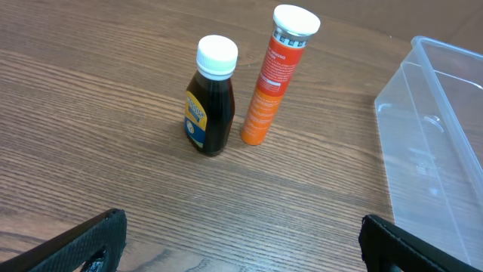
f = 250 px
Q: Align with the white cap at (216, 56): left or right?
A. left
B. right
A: A. left
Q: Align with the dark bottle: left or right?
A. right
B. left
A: B. left
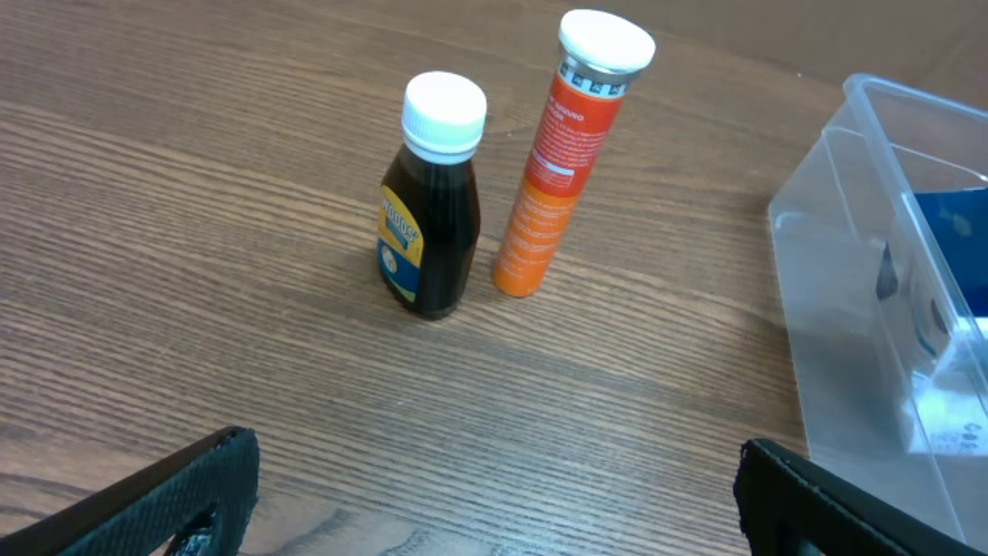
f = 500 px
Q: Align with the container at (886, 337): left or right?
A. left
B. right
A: B. right
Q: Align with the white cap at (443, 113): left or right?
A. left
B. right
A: A. left
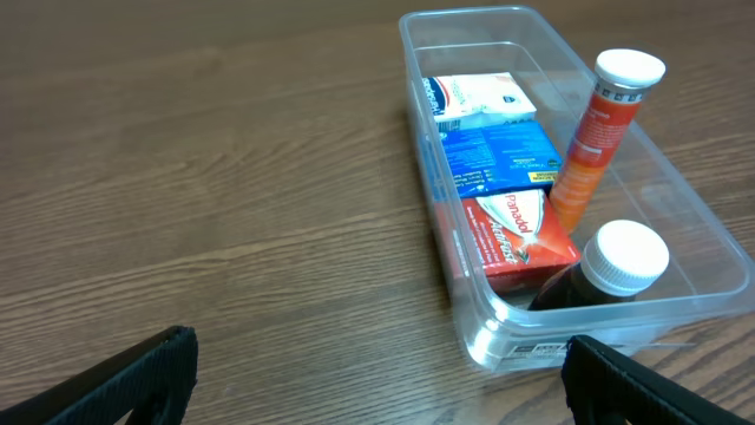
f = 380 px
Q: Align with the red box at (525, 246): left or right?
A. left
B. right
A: B. right
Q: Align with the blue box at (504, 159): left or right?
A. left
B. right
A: B. right
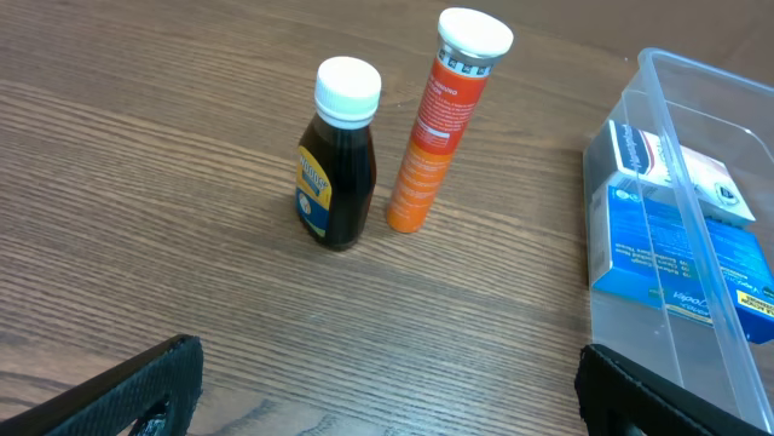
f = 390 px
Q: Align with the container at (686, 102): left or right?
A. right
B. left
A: A. right
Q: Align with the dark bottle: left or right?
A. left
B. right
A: A. left
